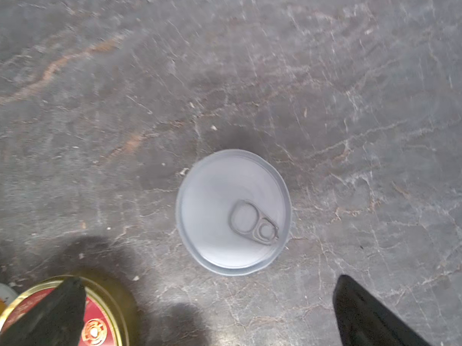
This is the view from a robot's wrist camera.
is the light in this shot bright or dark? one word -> Bright
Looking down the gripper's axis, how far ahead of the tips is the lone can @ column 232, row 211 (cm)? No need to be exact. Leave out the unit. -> 7
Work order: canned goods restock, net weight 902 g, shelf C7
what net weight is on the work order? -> The net weight on the work order is 902 g.
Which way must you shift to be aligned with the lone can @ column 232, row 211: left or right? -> right
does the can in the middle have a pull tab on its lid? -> Yes, it does
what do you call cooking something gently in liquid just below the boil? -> Simmering
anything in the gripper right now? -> No, the gripper isn't holding or touching anything.
